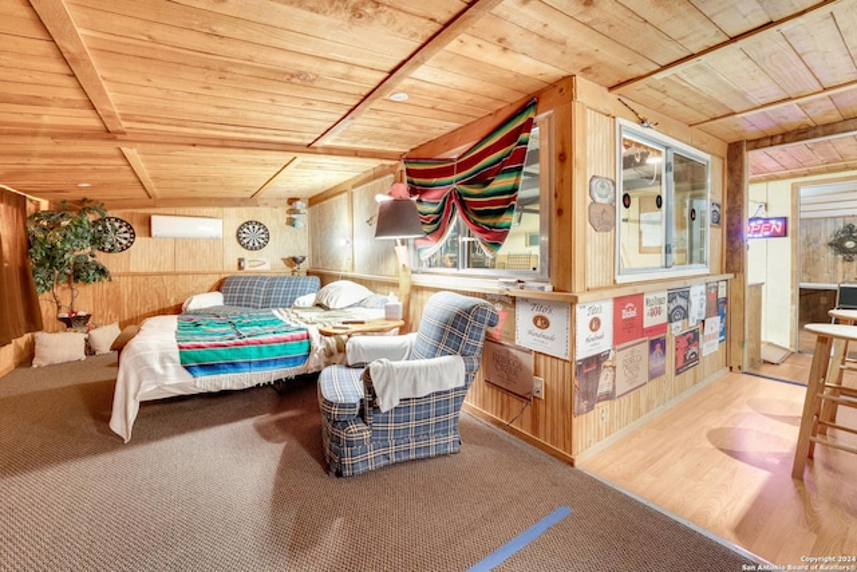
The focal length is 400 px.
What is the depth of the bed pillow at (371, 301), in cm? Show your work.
Endpoints: (355, 304), (385, 304)
Actual size ≈ 31.9 cm
Apparent size = 385 − 355 = 30 px
Depth = focal length × actual size / apparent size = 400 × 31.9 / 30 = 425.3 cm
